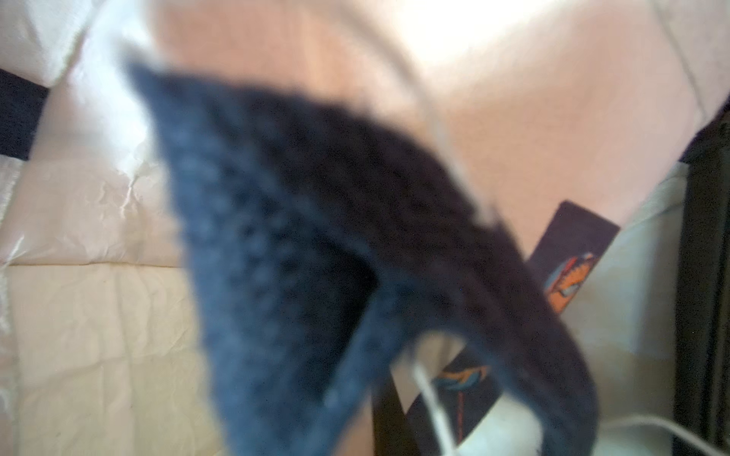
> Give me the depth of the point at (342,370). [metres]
0.080 m from the camera.
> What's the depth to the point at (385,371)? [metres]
It's about 0.079 m away.
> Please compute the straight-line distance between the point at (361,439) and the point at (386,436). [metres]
It comes to 0.009 m.
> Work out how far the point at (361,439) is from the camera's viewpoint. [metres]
It's 0.065 m away.
